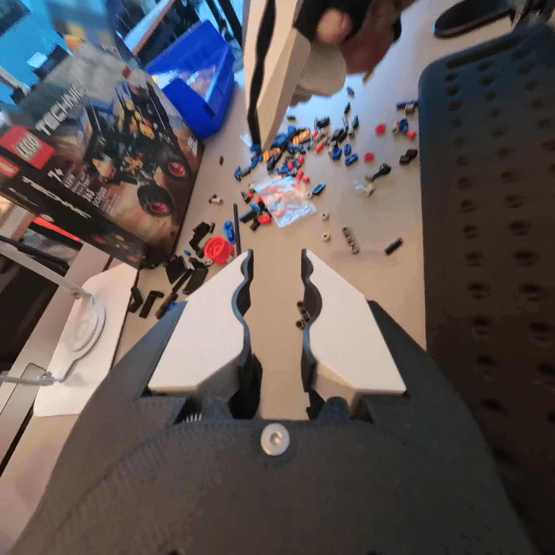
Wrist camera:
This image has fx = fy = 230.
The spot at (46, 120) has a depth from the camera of 0.233 m.
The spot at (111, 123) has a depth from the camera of 0.292 m.
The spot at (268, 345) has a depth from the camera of 0.215 m.
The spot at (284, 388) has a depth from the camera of 0.192 m.
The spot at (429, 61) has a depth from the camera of 0.271 m.
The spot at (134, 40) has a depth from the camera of 1.936 m.
